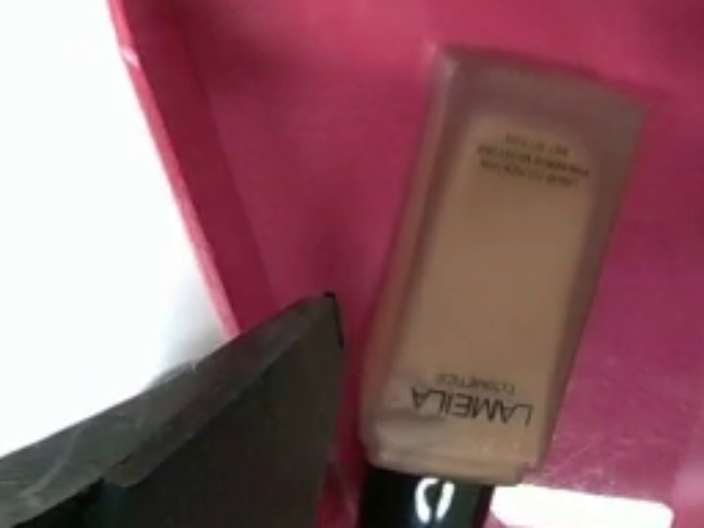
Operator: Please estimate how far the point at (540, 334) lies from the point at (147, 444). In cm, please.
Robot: From the point at (540, 334) to the point at (147, 444) it is 9.0 cm.
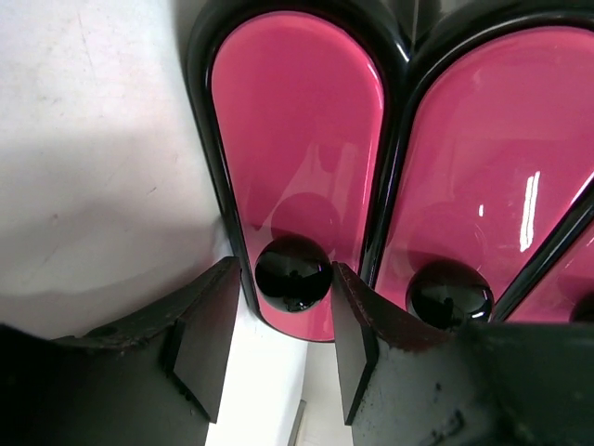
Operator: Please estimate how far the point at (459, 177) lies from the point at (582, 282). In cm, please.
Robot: From the point at (459, 177) to the point at (582, 282) it is 6.4 cm.
